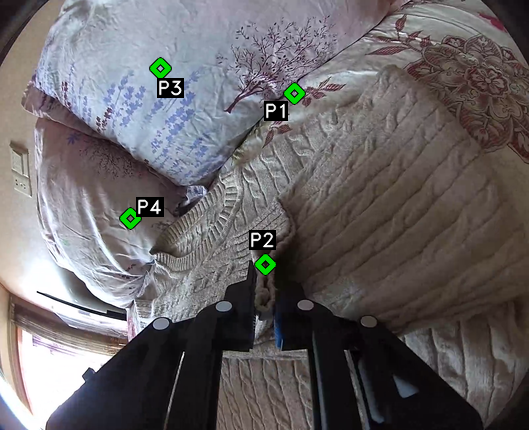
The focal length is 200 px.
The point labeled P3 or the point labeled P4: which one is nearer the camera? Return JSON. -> {"estimate": "point labeled P3"}
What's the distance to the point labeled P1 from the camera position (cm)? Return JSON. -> {"estimate_cm": 18.5}
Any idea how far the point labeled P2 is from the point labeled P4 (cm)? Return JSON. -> {"estimate_cm": 23.6}
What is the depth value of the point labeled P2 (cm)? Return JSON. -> {"estimate_cm": 10.8}
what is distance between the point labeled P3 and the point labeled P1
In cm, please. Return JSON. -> {"estimate_cm": 13.7}
